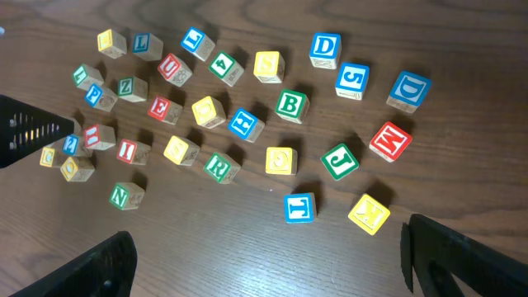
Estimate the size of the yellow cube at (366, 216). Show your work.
True size ~ 3.1 cm
Opposite edges: (359, 226), (378, 202)
Apparent size = sqrt((378 - 359)**2 + (226 - 202)**2) = 31 px
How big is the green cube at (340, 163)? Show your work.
True size ~ 3.0 cm
Opposite edges: (331, 150), (348, 174)
Apparent size = sqrt((348 - 331)**2 + (174 - 150)**2) = 29 px
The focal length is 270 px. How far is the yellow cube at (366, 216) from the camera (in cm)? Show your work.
Distance from the camera = focal length * true size / apparent size = 270 * 3.1 / 31 = 27.0 cm
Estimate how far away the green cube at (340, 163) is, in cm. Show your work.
Distance from the camera = focal length * true size / apparent size = 270 * 3.0 / 29 = 27.9 cm
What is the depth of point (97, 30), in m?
0.479
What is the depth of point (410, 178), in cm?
28.5
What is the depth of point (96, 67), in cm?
46.8
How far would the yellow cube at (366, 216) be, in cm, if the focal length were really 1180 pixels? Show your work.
Distance from the camera = focal length * true size / apparent size = 1180 * 3.1 / 31 = 118.0 cm
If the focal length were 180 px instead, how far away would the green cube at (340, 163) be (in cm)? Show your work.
Distance from the camera = focal length * true size / apparent size = 180 * 3.0 / 29 = 18.6 cm
